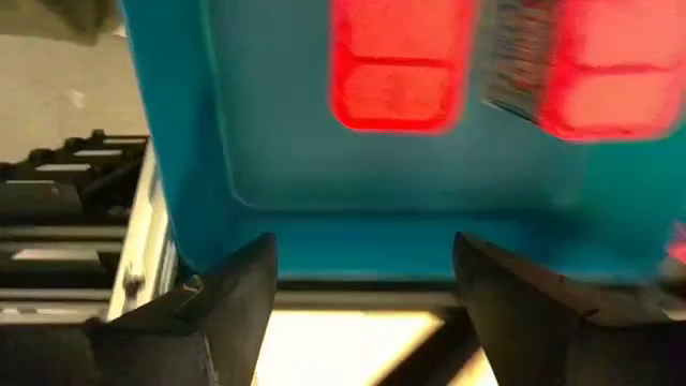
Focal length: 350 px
Query: How much distance separates the camera from the spot at 351,335?
A. 629 millimetres B. 284 millimetres C. 423 millimetres
Result: B
Query: Is the spot at 309,324 more than 500 millimetres from where the picture was taken?
A. Yes B. No
Result: B
Query: Tell me the distance between the spot at 572,204 and the spot at 351,335.
A. 539 millimetres B. 188 millimetres C. 318 millimetres
Result: B
Query: Give me the depth of the spot at 572,204.
A. 219 millimetres B. 461 millimetres C. 971 millimetres
Result: A
